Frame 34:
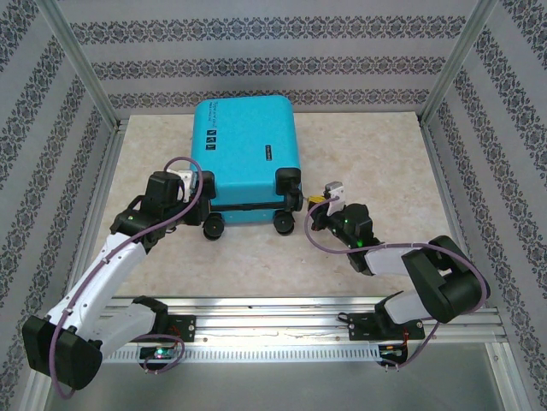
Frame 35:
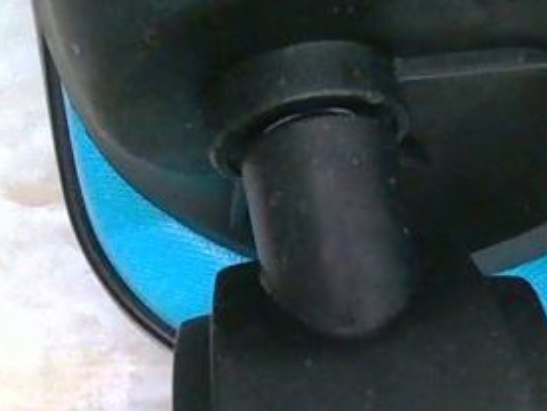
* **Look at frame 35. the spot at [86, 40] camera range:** 0.069 meters
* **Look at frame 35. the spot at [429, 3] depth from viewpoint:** 0.066 meters
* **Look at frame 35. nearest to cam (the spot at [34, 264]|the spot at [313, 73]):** the spot at [313, 73]
